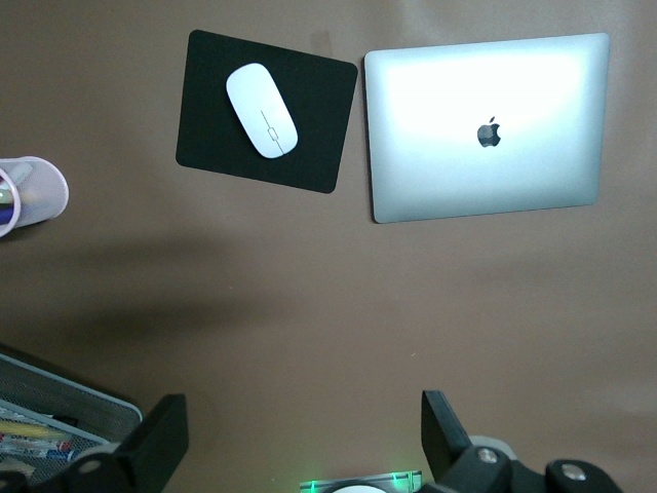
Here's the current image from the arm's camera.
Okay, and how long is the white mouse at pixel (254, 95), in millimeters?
Roughly 110 mm.
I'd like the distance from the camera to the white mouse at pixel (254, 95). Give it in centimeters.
Looks like 46.7 cm.
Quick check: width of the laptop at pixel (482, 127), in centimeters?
That'd be about 20.9 cm.
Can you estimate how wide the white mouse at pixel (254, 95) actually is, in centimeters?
I'd put it at 5.6 cm.
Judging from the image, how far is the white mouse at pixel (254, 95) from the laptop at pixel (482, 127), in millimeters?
About 286 mm, straight-line.
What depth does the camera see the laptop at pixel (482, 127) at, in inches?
About 19.7 in.
